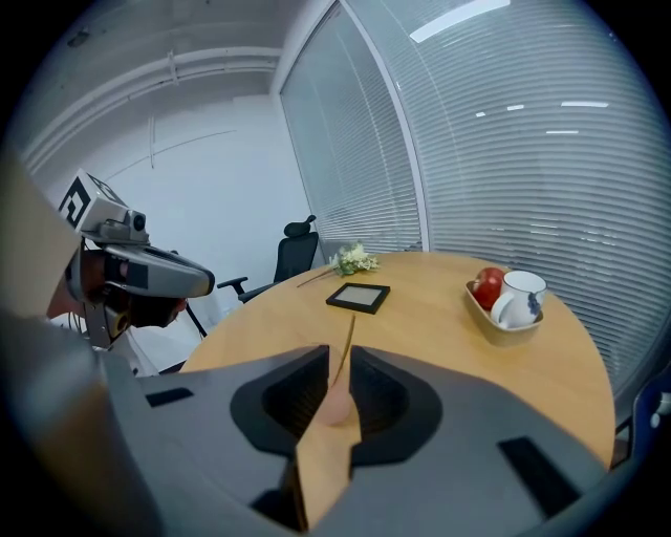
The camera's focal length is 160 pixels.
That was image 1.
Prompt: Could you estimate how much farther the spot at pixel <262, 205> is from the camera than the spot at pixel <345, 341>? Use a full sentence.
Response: Behind the spot at pixel <345, 341>, at a greater camera distance, sits the spot at pixel <262, 205>, by 40.7 in.

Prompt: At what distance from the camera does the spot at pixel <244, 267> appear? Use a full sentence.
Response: The image puts the spot at pixel <244, 267> at a depth of 54.6 in.

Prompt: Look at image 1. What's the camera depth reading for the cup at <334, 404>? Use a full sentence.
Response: Relative to the camera, the cup at <334, 404> sits at a depth of 7.0 in.

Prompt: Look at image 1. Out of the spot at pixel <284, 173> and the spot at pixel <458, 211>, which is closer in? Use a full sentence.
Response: In the comparison between the spot at pixel <284, 173> and the spot at pixel <458, 211>, the closer to the camera is the spot at pixel <458, 211>.

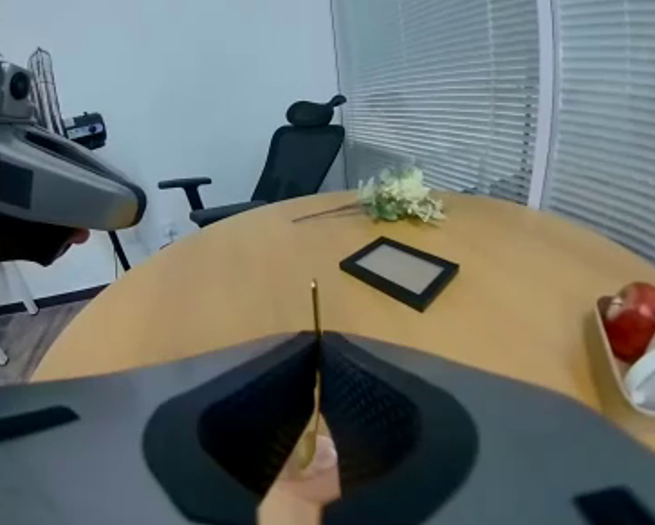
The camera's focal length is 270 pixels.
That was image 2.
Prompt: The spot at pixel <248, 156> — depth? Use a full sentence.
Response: The spot at pixel <248, 156> appears at a camera distance of 55.2 in.

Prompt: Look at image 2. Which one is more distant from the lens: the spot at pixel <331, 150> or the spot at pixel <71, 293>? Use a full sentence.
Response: Comparing the spot at pixel <331, 150> with the spot at pixel <71, 293>, the object at greater depth is the spot at pixel <71, 293>.

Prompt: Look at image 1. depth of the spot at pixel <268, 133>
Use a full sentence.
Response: The camera is separated from the spot at pixel <268, 133> by 47.0 in.

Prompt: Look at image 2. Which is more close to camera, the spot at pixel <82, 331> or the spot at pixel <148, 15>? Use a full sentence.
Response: When the spot at pixel <82, 331> and the spot at pixel <148, 15> are compared by distance to the camera, the closer is the spot at pixel <82, 331>.

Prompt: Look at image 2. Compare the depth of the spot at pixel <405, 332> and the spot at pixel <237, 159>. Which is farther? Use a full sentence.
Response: From the camera's viewpoint, the farther of the spot at pixel <405, 332> and the spot at pixel <237, 159> is the spot at pixel <237, 159>.

